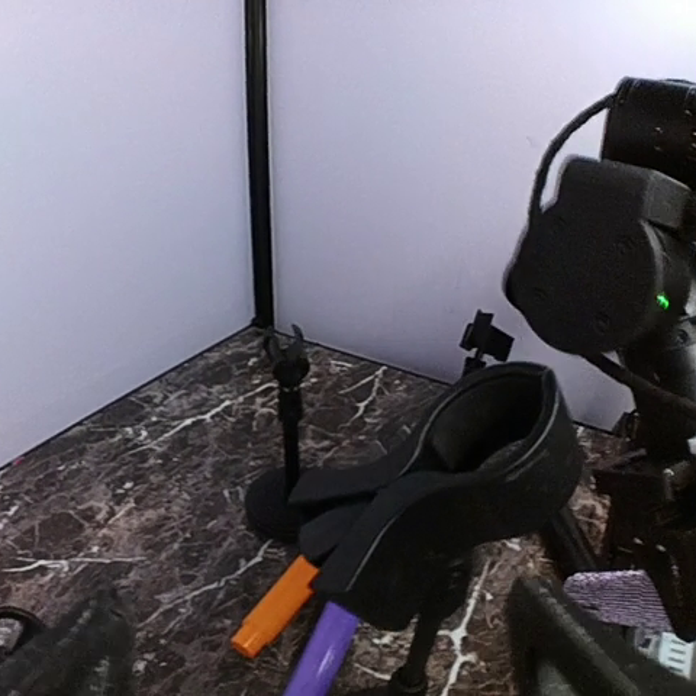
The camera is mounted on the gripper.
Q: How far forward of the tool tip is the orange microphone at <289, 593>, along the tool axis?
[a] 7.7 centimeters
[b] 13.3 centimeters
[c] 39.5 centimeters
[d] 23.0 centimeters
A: d
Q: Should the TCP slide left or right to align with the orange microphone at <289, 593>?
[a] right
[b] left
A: b
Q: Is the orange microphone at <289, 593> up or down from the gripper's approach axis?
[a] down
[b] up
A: a
